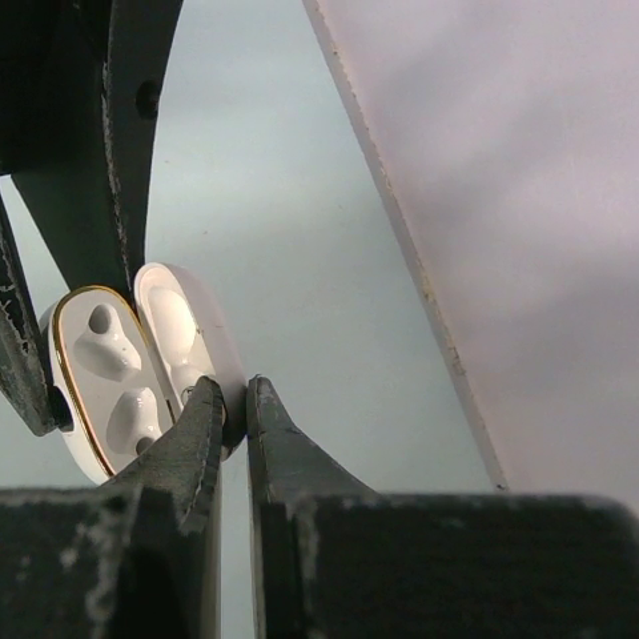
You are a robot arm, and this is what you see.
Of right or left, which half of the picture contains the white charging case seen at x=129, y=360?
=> left
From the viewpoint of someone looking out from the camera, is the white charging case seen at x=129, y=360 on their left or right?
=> left
